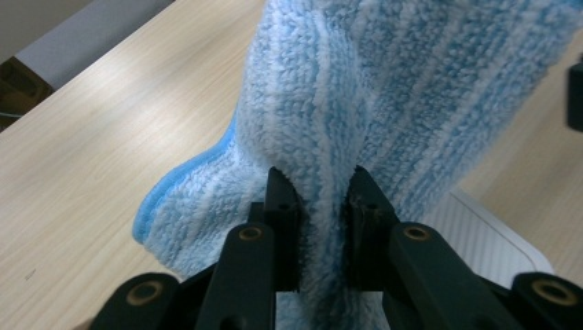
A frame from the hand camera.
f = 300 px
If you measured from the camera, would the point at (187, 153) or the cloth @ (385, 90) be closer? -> The cloth @ (385, 90)
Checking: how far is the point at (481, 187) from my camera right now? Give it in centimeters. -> 17.8 cm
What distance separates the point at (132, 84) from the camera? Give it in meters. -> 0.317 m
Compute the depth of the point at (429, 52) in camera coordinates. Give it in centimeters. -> 8.5 cm
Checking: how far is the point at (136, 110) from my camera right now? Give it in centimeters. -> 29.2 cm
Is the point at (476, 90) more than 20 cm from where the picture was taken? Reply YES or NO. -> NO
